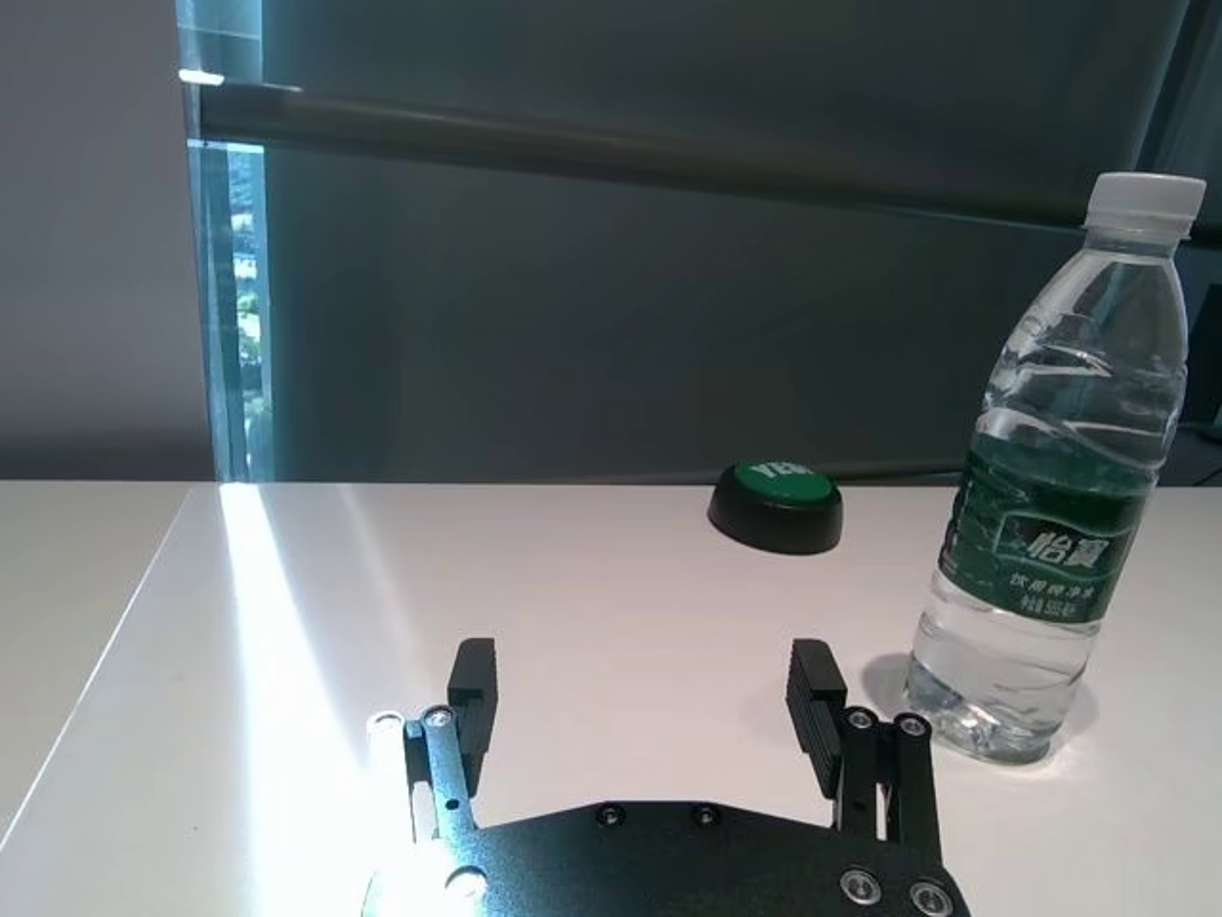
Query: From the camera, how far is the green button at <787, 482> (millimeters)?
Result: 481 millimeters
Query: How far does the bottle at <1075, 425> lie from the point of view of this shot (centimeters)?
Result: 26.1 centimeters
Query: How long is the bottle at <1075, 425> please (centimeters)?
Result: 22.7 centimeters
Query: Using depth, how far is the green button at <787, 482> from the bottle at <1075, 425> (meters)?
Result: 0.227 meters
